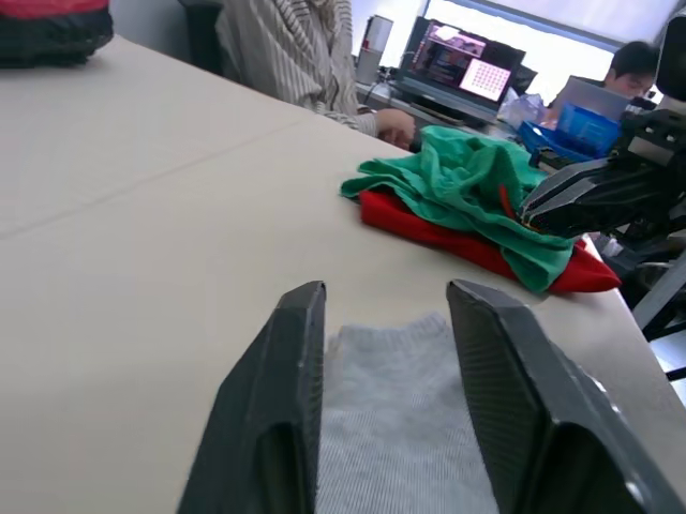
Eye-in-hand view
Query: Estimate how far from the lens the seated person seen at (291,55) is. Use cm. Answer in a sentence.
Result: The seated person seen at (291,55) is at a depth of 82.6 cm.
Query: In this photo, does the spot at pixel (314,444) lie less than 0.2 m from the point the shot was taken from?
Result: yes
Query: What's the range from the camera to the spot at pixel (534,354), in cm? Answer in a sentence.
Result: The camera sees the spot at pixel (534,354) at a depth of 6.5 cm.
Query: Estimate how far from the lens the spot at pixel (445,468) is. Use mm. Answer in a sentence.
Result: The z-distance from the camera to the spot at pixel (445,468) is 163 mm.
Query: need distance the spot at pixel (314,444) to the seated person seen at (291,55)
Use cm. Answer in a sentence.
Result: In the real scene, the spot at pixel (314,444) and the seated person seen at (291,55) are separated by 87.9 cm, point to point.
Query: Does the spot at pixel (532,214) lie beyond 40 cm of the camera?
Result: no
